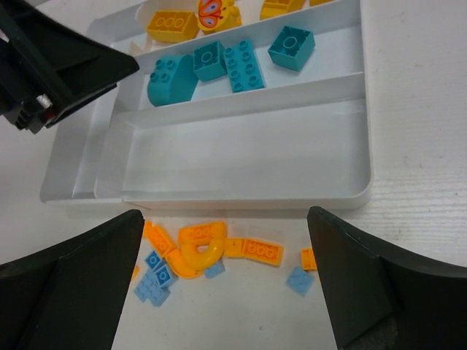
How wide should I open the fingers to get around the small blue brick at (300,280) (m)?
0.017 m
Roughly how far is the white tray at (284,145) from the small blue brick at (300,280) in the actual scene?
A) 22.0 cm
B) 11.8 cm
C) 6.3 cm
B) 11.8 cm
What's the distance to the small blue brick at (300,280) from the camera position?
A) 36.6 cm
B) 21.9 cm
B) 21.9 cm
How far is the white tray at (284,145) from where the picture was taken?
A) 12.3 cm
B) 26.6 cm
B) 26.6 cm
